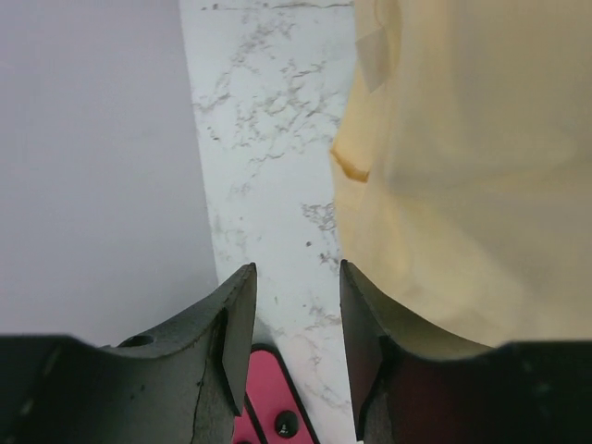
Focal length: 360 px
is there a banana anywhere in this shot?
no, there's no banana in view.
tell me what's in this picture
two dark gripper fingers reach over a white marble-patterned surface with a piece of cream fabric on the right and part of a pink object with black edging and a round black knob near the bottom.
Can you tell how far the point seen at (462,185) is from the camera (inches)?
7.4 inches
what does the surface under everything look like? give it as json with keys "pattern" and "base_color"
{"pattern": "marble-like grey veins", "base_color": "white"}
